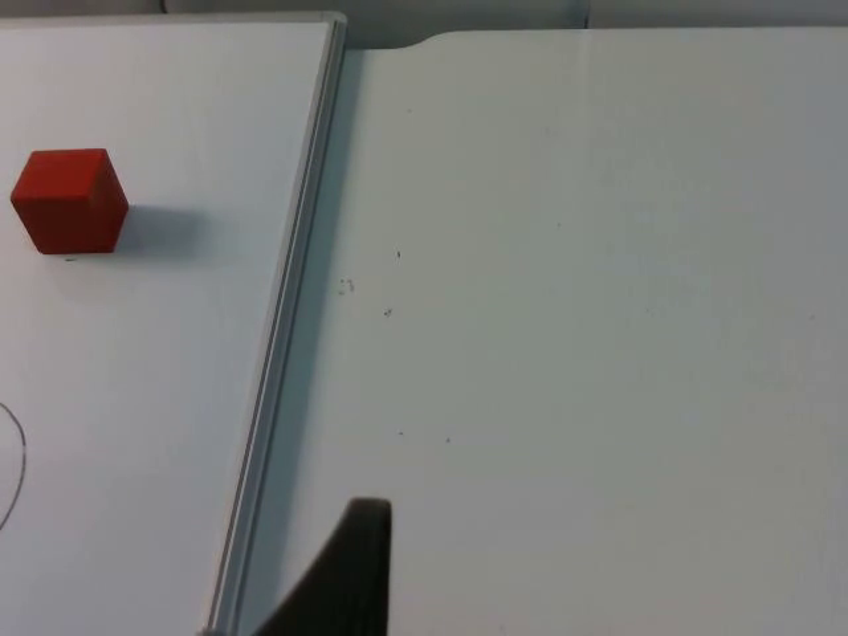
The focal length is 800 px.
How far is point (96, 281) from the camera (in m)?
0.532
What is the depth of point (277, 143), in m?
0.620
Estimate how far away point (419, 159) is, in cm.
61.6
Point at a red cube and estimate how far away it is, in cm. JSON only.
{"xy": [69, 199], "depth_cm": 50.9}
